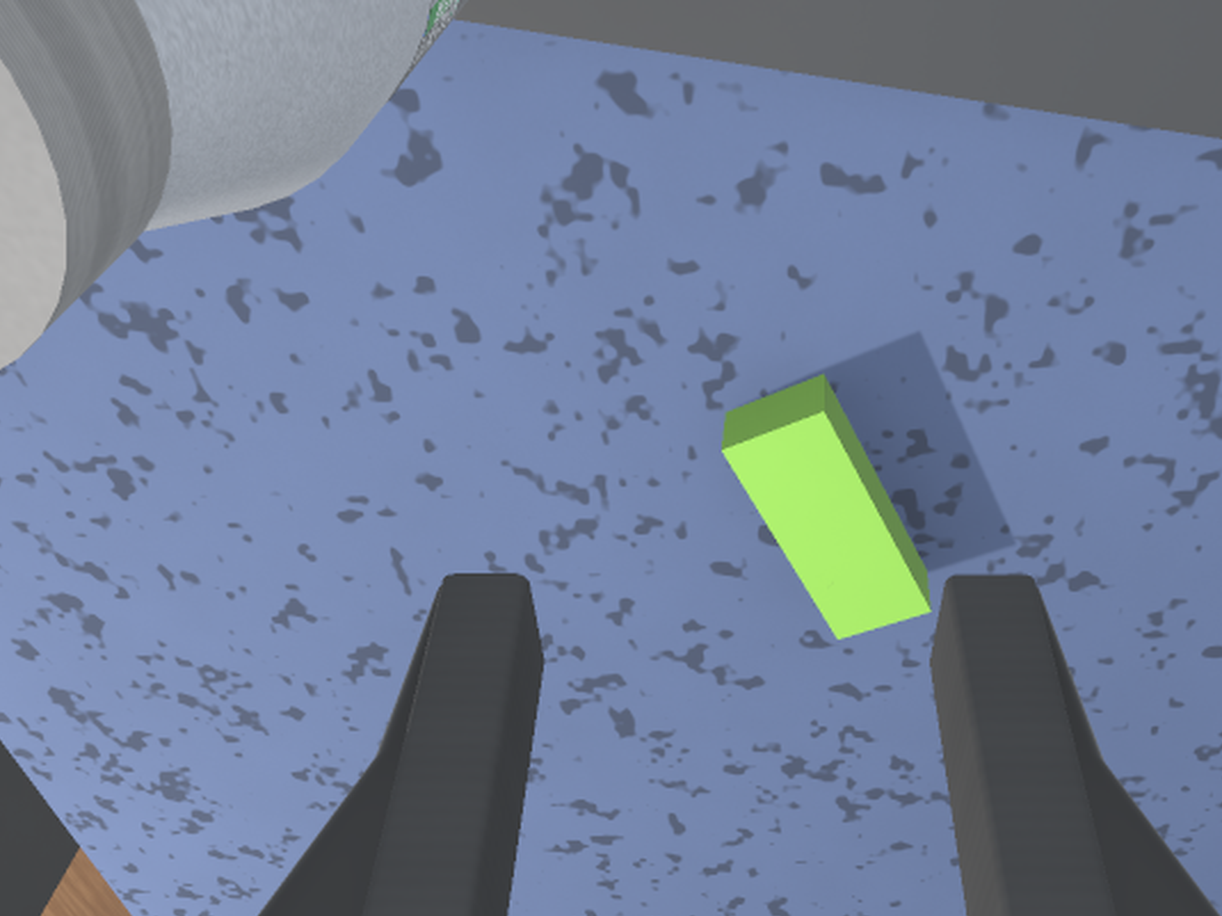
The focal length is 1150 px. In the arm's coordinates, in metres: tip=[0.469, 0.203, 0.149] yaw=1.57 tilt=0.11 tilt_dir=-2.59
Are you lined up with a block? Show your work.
Block: pixel (827, 508)
Where the gripper would land: (771, 180)
Offset right in the picture ≈ 0.012 m
Offset up in the picture ≈ -0.058 m
Picture right, in the arm's axes = (cos(yaw), sin(yaw)) = (cos(1.57), sin(1.57)) = (0.001, 1.000)
Picture up, in the arm's axes = (-sin(yaw), cos(yaw)) = (-1.000, 0.001)
Move = offset right * picture right + offset up * picture up = 0.012 * (0.001, 1.000) + (-0.058) * (-1.000, 0.001) = (0.058, 0.012) m
Target = tip + move = (0.469, 0.203) + (0.058, 0.012) = (0.527, 0.215) m
Distance to move = sqrt(0.058^2 + 0.012^2) = 0.059 m
Lined up (within 0.02 m)? 0.059 >= 0.02, so no
